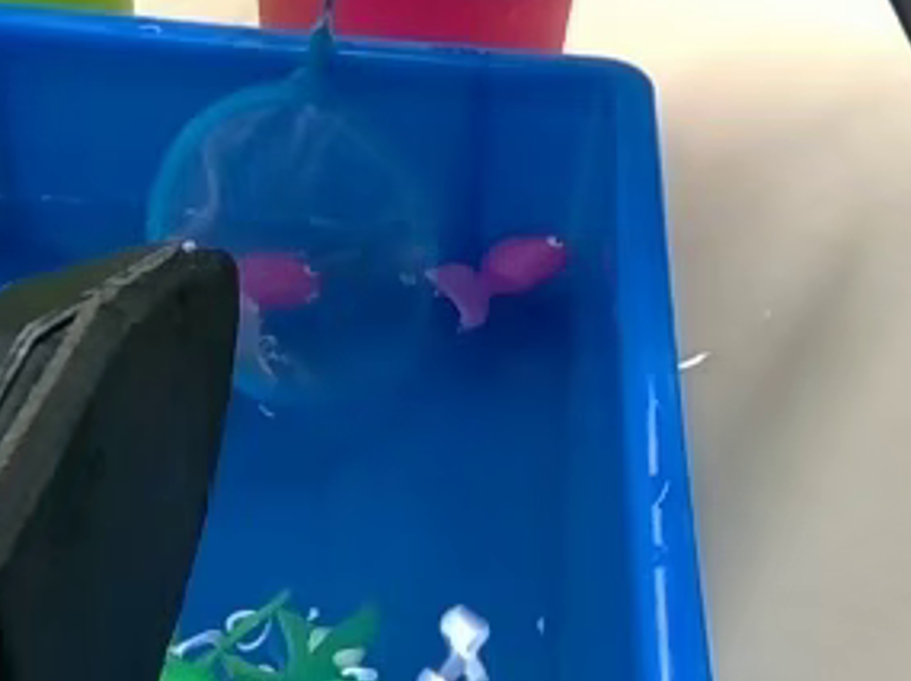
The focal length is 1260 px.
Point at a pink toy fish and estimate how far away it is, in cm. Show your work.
Position in the image: (522, 266)
Opposite edges: (450, 300), (543, 237)
Apparent size = √((543 − 450)² + (300 − 237)²) = 112 px
Real size ≈ 3.0 cm
Distance from the camera = focal length × real size ÷ apparent size = 1260 × 3.0 ÷ 112 = 33.8 cm
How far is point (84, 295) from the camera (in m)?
0.08
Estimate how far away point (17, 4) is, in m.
0.30
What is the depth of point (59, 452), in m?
0.07
